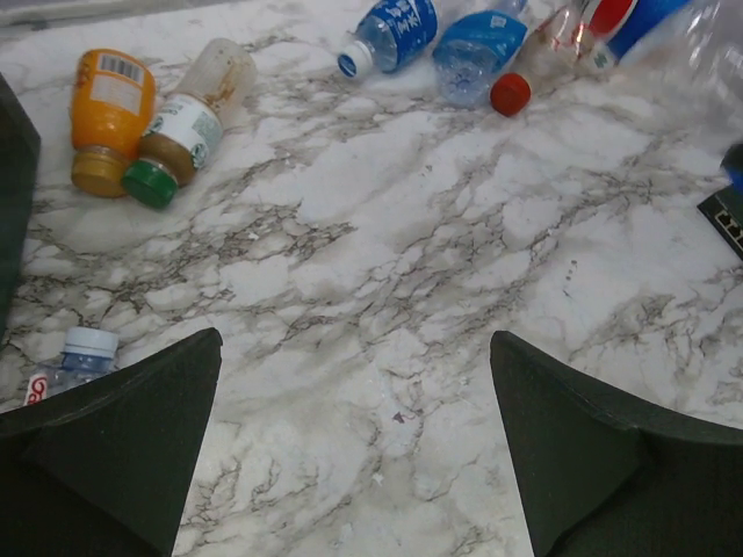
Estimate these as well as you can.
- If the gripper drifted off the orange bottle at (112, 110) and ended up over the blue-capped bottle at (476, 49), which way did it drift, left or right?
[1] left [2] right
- [2]
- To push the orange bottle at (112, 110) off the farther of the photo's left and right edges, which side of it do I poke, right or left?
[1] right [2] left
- [2]
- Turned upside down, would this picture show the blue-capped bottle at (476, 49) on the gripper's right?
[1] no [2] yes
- [1]
